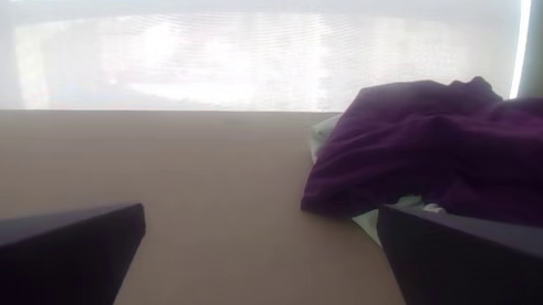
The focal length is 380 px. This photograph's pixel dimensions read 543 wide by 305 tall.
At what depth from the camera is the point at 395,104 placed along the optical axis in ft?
1.27

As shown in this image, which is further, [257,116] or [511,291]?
[257,116]

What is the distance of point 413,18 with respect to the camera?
27.07 inches

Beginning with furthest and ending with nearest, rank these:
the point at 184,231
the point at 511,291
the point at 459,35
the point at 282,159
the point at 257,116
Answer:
the point at 459,35 > the point at 257,116 > the point at 282,159 > the point at 184,231 > the point at 511,291

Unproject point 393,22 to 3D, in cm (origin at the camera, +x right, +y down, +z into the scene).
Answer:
(24.3, -25.3, 69.5)

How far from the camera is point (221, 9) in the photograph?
2.303 ft

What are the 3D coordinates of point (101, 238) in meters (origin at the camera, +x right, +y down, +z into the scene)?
(-0.039, 0.021, 0.081)

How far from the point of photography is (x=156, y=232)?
0.31 meters

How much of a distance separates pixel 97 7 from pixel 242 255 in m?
0.66

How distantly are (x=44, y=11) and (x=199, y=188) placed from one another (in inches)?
25.43

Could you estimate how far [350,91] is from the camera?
0.76m

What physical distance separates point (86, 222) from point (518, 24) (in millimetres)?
880

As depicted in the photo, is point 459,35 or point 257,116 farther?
point 459,35

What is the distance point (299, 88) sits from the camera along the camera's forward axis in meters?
0.76

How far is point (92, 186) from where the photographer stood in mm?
364

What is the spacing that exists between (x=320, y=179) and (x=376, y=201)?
5.8 cm

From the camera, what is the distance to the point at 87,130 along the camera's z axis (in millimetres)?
493

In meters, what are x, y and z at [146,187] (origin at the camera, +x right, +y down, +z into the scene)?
(-0.125, 0.037, 0.368)

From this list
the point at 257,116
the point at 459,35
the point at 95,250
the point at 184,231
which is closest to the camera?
the point at 95,250

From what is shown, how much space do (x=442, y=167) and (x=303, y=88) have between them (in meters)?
0.50

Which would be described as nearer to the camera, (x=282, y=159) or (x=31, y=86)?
(x=282, y=159)

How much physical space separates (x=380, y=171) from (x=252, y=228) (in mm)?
117

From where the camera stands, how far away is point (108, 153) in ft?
1.42
